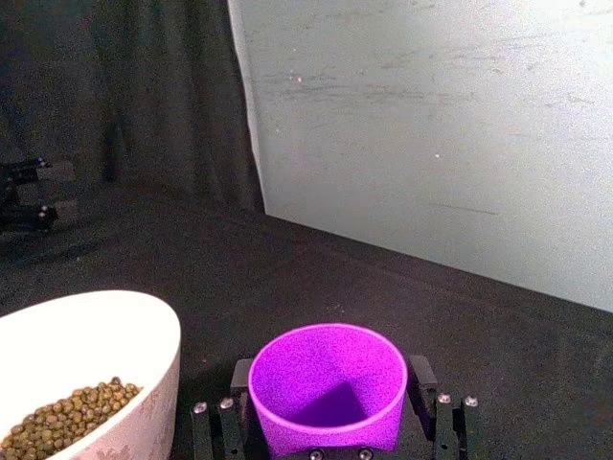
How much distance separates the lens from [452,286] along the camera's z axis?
1.141 feet

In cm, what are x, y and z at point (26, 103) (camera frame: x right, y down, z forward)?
(-54.4, -24.8, 72.7)

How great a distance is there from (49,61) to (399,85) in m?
0.674

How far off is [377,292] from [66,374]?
24.9cm

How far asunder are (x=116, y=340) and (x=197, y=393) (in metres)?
0.068

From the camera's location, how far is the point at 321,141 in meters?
0.825

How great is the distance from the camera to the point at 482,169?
2.018 feet

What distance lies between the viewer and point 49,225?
0.344 m

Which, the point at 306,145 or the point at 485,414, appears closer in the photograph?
the point at 485,414

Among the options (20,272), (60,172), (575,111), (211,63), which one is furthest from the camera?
(211,63)

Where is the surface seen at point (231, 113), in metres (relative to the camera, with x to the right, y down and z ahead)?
(-0.176, -0.277, 0.891)

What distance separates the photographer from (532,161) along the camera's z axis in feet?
1.843

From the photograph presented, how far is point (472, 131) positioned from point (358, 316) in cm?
42.7

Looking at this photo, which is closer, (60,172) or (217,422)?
(217,422)

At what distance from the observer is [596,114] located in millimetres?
492

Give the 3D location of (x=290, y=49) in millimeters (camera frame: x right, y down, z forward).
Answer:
(-32, -385, 797)

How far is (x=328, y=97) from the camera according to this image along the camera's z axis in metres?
0.772

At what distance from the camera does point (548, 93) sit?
51.9 centimetres

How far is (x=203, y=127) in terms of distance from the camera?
0.908 metres

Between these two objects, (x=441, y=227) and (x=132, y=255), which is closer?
(x=132, y=255)

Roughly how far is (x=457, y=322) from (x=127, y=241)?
42.6 cm

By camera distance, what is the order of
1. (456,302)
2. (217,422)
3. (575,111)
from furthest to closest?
(575,111) → (456,302) → (217,422)

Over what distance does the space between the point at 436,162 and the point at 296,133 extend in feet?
1.110
